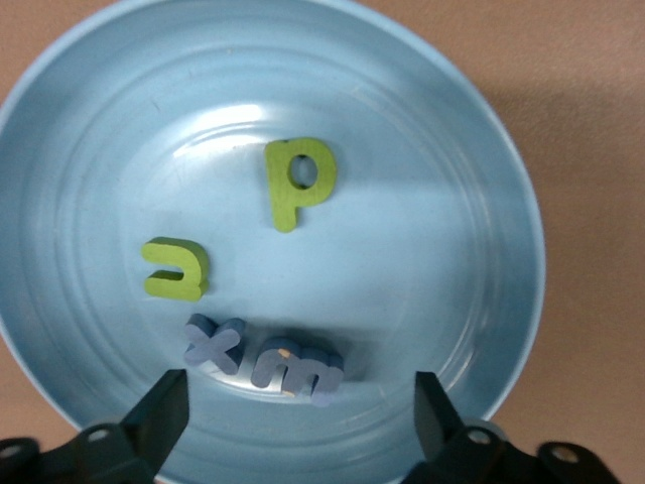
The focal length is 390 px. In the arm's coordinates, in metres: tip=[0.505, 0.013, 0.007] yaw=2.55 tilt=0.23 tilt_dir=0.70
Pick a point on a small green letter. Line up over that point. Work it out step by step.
Small green letter: pixel (287, 194)
Where the gripper would land: (302, 388)
Gap right in the image ~ -0.001 m
Gap up in the image ~ 0.085 m
Image right, in the arm's axes = (cos(yaw), sin(yaw)) = (cos(2.55), sin(2.55)) = (-0.830, 0.558)
Image up, in the arm's axes = (-sin(yaw), cos(yaw)) = (-0.558, -0.830)
Move = gap right * image right + gap up * image up = -0.001 * (-0.830, 0.558) + 0.085 * (-0.558, -0.830) = (-0.047, -0.071) m
New position = tip + move = (0.505, 0.013) + (-0.047, -0.071) = (0.458, -0.058) m
Length of the move = sqrt((-0.047)**2 + (-0.071)**2) = 0.085 m
Already lined up (within 0.02 m)? 0.085 >= 0.02, so no
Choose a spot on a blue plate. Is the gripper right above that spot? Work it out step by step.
Blue plate: pixel (137, 128)
Where the gripper would land: (302, 388)
Gap right in the image ~ -0.055 m
Gap up in the image ~ 0.109 m
Image right, in the arm's axes = (cos(yaw), sin(yaw)) = (cos(2.55), sin(2.55)) = (-0.830, 0.558)
Image up, in the arm's axes = (-sin(yaw), cos(yaw)) = (-0.558, -0.830)
Move = gap right * image right + gap up * image up = -0.055 * (-0.830, 0.558) + 0.109 * (-0.558, -0.830) = (-0.015, -0.121) m
New position = tip + move = (0.505, 0.013) + (-0.015, -0.121) = (0.490, -0.108) m
Length of the move = sqrt((-0.015)**2 + (-0.121)**2) = 0.122 m
Lined up (within 0.02 m)? 0.122 >= 0.02, so no
